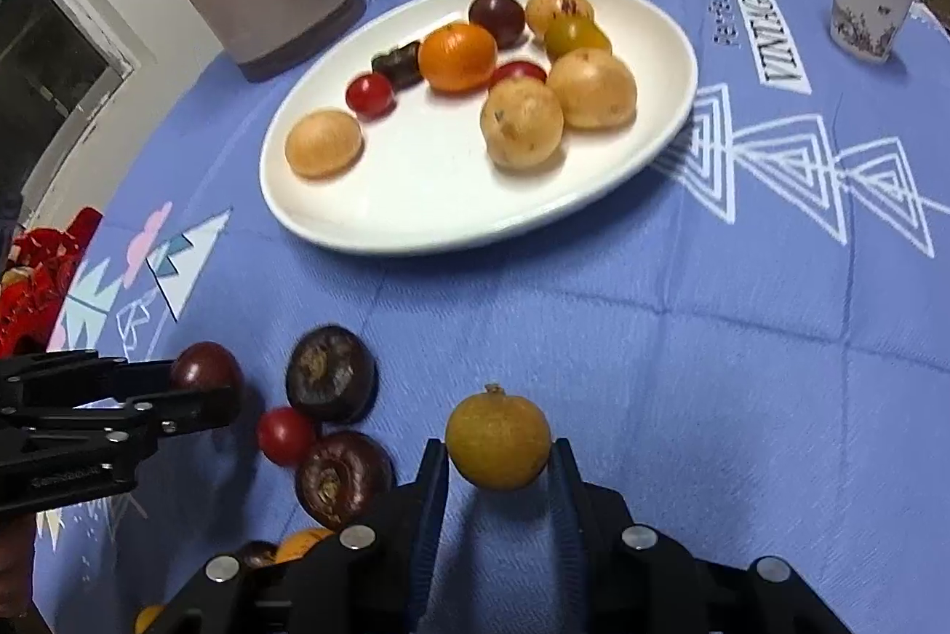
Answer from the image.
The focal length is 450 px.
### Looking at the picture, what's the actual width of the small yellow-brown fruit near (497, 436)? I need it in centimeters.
2.8

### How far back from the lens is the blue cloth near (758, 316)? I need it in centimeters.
15.9

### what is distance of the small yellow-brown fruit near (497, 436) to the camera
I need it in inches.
4.3

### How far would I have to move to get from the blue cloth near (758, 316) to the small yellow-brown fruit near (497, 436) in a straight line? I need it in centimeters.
12.2

